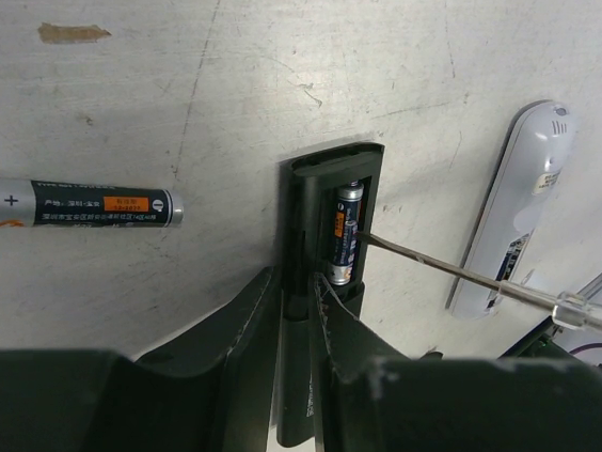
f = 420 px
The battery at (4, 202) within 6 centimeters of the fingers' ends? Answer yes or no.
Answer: no
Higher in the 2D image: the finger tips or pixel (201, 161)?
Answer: pixel (201, 161)
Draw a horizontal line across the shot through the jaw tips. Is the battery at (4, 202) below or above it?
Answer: above
